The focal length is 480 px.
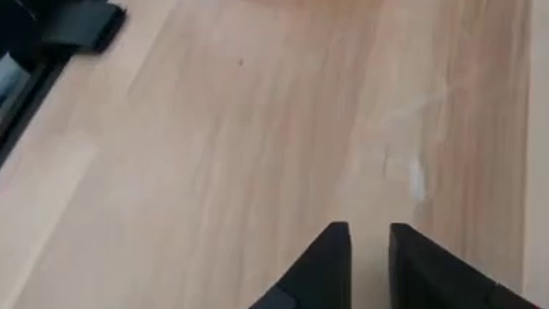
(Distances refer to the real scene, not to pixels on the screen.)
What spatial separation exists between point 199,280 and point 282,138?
0.05m

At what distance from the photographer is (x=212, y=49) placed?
0.604ft

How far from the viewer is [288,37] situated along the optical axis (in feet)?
0.56

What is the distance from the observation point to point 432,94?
0.13 metres

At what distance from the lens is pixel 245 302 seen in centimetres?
12.1

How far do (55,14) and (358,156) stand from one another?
171mm

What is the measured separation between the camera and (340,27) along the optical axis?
164 mm

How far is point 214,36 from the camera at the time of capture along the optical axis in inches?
7.42

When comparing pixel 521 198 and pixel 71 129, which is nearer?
pixel 521 198

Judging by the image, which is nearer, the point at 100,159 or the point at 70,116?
the point at 100,159

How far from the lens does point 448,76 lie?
5.30 inches

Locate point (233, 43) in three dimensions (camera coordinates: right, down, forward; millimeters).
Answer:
(-15, -41, 182)

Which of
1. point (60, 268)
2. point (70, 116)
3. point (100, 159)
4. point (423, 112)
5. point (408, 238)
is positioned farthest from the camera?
point (70, 116)

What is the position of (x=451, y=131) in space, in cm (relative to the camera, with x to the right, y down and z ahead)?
(4.7, -0.6, 12.4)

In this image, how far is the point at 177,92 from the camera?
0.585ft

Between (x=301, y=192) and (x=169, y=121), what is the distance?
0.06 metres

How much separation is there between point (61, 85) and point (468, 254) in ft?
0.58

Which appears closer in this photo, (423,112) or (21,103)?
(423,112)

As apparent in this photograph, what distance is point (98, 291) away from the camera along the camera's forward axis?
14.2 centimetres

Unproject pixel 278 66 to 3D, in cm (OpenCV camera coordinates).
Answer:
(0.2, -3.0, 16.5)

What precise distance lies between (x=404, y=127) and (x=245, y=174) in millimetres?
48

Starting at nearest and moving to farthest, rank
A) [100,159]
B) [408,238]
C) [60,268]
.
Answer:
[408,238] → [60,268] → [100,159]

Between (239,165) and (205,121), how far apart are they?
0.03 meters
